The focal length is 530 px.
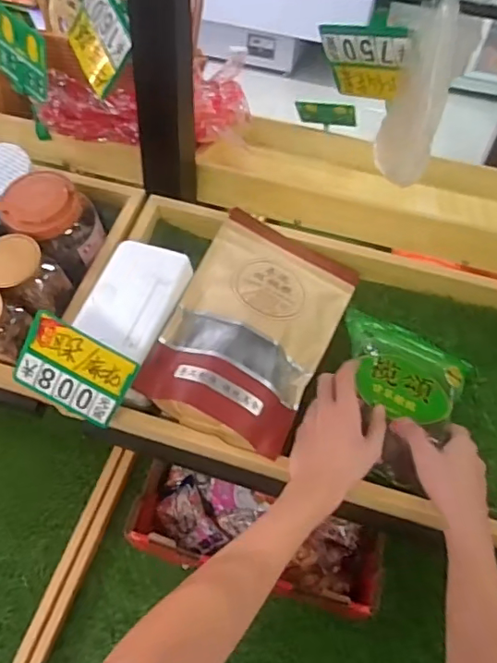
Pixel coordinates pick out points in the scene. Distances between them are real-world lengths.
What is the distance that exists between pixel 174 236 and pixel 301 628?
648 mm

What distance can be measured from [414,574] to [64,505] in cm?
61.3

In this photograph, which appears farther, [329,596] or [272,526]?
[329,596]

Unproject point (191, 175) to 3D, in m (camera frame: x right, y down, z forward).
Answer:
(-0.085, -0.233, 0.797)

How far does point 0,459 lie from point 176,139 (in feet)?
2.177

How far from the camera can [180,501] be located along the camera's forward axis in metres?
0.913

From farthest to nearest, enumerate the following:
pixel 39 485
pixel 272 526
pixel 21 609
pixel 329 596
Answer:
pixel 39 485, pixel 21 609, pixel 329 596, pixel 272 526

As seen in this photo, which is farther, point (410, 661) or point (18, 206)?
point (410, 661)

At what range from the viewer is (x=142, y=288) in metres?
0.627

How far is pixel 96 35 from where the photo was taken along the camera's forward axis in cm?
70.2

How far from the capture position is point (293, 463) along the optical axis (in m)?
0.583

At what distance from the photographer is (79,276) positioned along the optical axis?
707 millimetres

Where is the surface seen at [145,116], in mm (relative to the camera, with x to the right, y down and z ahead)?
(-136, -284, 704)

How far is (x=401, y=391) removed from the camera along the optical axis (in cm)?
63.2

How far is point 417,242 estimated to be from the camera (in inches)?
32.31

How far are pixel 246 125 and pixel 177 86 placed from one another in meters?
0.364

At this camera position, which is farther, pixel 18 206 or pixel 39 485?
pixel 39 485

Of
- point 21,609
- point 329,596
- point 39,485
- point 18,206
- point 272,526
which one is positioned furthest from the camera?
point 39,485

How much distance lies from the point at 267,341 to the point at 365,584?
1.569ft

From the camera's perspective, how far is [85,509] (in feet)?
3.013

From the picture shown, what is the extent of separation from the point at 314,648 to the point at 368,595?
5.15 inches

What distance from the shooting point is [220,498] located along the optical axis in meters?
0.911

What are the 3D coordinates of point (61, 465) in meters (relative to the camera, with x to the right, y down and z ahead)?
(-0.339, 0.244, 0.966)
